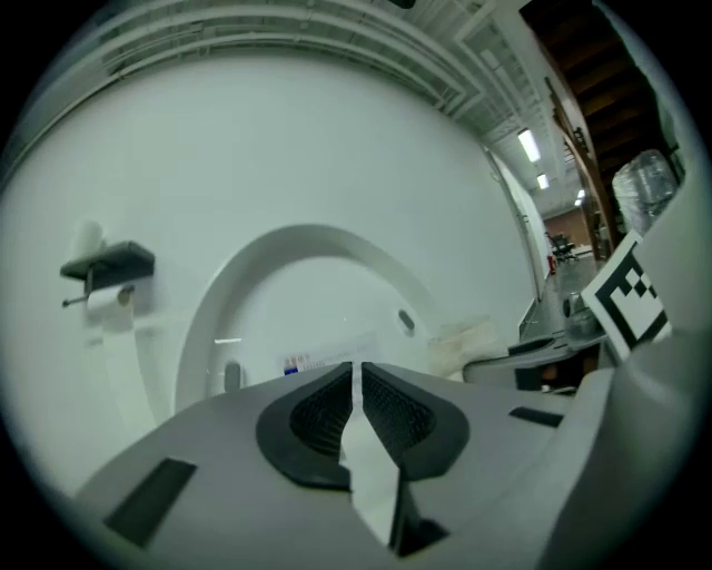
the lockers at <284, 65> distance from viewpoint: Can't see any lockers.
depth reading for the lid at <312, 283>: 24.5 cm.
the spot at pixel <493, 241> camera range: 85.9 cm.
